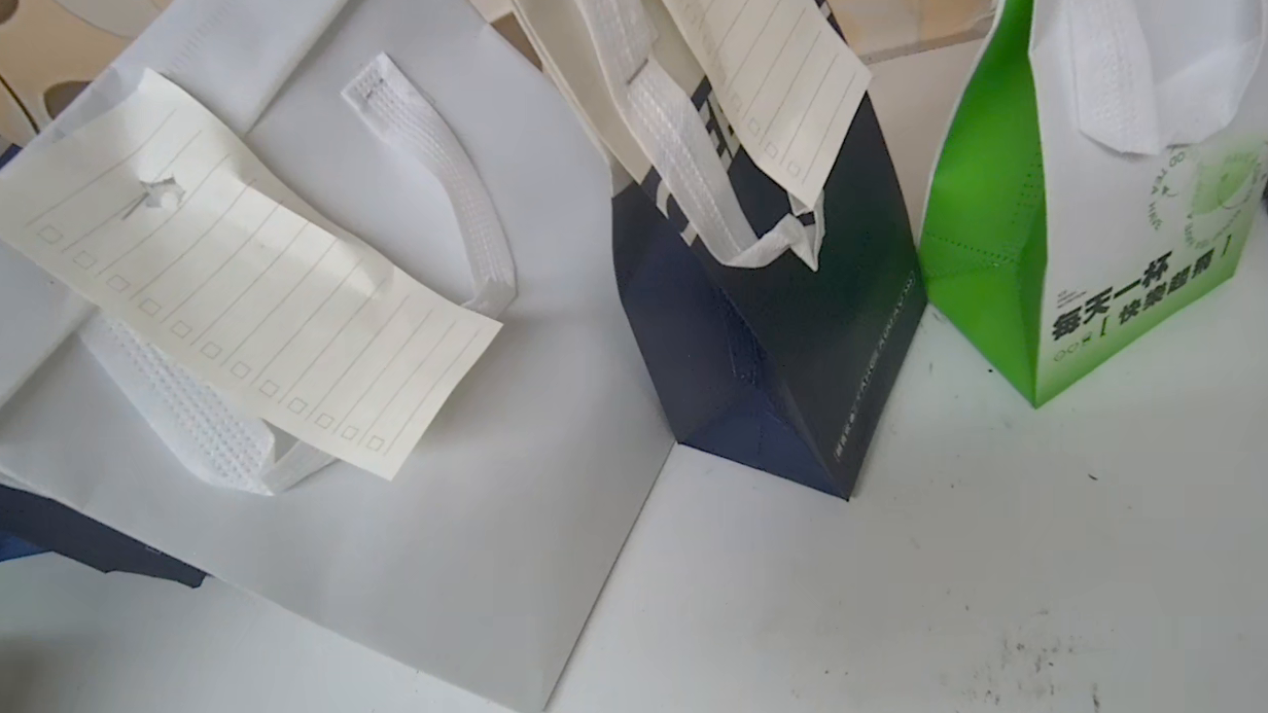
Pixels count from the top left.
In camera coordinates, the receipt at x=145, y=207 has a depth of 0.198 m.
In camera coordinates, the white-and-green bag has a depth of 0.237 m.
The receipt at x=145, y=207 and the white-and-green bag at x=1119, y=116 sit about 0.308 m from each other.
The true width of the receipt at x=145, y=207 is 0.060 m.
